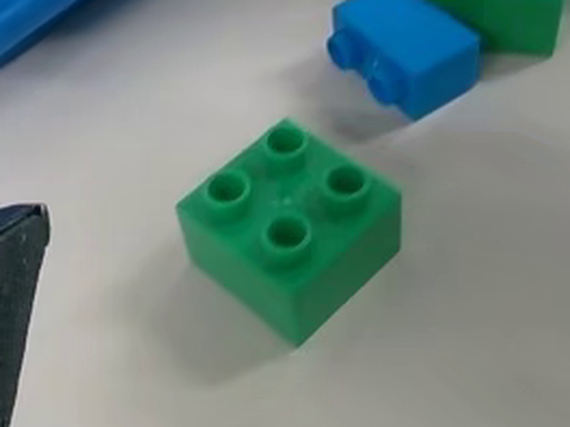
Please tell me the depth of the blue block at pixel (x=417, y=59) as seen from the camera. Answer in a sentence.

The distance between the lens and the blue block at pixel (x=417, y=59) is 0.193 metres.

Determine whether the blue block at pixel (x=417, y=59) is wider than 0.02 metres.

Yes.

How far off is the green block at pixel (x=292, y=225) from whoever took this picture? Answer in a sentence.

The estimated depth of the green block at pixel (x=292, y=225) from the camera is 0.158 metres.

